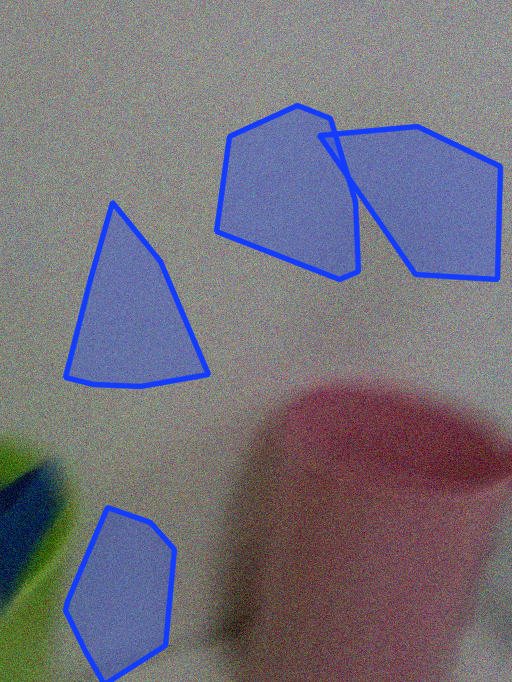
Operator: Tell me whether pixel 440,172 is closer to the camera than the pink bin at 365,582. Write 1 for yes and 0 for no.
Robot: 0
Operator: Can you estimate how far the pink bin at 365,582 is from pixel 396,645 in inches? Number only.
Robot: 2.0
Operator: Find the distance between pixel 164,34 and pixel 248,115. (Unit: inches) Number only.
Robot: 2.7
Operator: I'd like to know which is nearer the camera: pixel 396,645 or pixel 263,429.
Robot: pixel 396,645
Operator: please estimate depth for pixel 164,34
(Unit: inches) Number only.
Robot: 13.7
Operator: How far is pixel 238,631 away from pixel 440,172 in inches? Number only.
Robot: 16.1
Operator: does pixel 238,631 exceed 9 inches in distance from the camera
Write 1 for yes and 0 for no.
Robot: 1
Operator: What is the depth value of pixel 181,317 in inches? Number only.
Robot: 16.1
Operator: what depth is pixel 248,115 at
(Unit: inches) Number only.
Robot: 15.1
